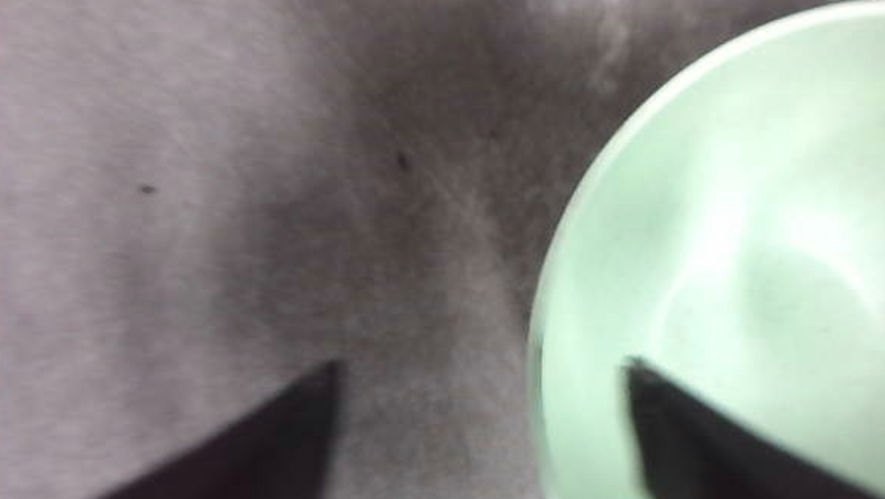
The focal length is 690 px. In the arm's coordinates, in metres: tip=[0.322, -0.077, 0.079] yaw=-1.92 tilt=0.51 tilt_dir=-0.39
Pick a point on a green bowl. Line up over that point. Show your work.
Green bowl: at (763, 271)
Spot straight below the gripper: (478, 370)
Offset right in the picture ≈ 0.083 m
Offset up in the picture ≈ 0.029 m
Picture right, in the arm's axes = (cos(yaw), sin(yaw)) = (cos(-1.92), sin(-1.92)) = (-0.342, -0.940)
Picture up, in the arm's axes = (-sin(yaw), cos(yaw)) = (0.940, -0.342)
Move = offset right × picture right + offset up × picture up = 0.083 × (-0.342, -0.940) + 0.029 × (0.940, -0.342) = (-0.001, -0.088) m
New position = tip + move = (0.322, -0.077) + (-0.001, -0.088) = (0.321, -0.165) m
Distance to move = √((-0.001)² + (-0.088)²) = 0.088 m
Already lined up (within 0.02 m)? 0.088 ≥ 0.02, so no
